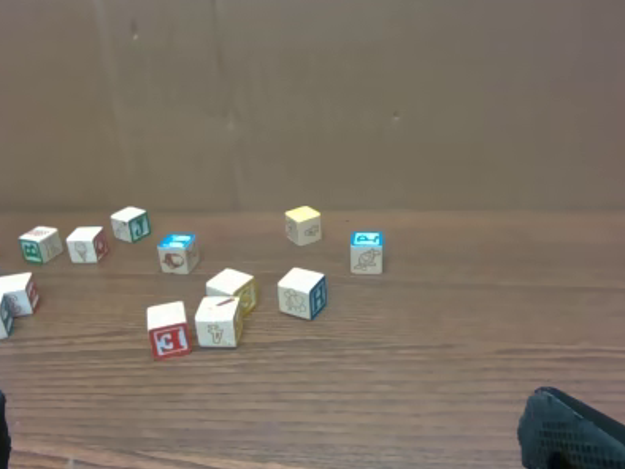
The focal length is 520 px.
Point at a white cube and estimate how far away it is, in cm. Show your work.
Position in the image: (303, 282)
Edge pixels: (278, 293), (325, 293)
Size in the image = 325 - 278 = 47 px
True size ≈ 4.0 cm
Distance = focal length · true size / size in the image = 520 · 4.0 / 47 = 44.3 cm
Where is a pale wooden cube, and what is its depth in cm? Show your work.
Position in the image: (219, 317)
Edge pixels: (218, 297), (218, 346)
Size in the image = 346 - 297 = 49 px
True size ≈ 3.9 cm
Distance = focal length · true size / size in the image = 520 · 3.9 / 49 = 41.4 cm
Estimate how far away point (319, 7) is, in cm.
52.6
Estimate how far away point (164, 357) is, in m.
0.403
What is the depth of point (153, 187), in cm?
65.9
